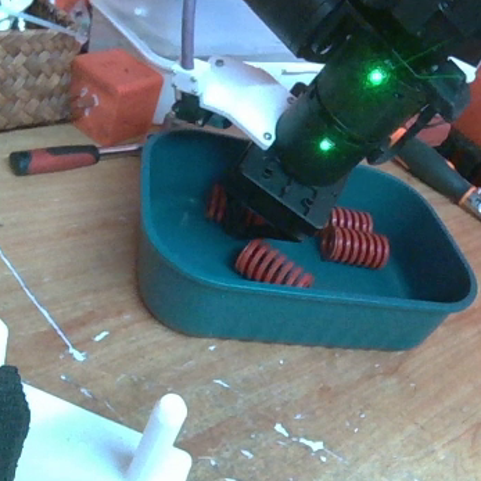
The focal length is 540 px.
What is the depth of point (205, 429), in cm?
29.7
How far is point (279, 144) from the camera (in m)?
0.34
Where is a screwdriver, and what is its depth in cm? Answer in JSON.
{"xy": [50, 160], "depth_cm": 40.6}
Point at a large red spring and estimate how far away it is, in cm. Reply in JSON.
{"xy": [351, 247], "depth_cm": 44.3}
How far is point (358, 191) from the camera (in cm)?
48.0
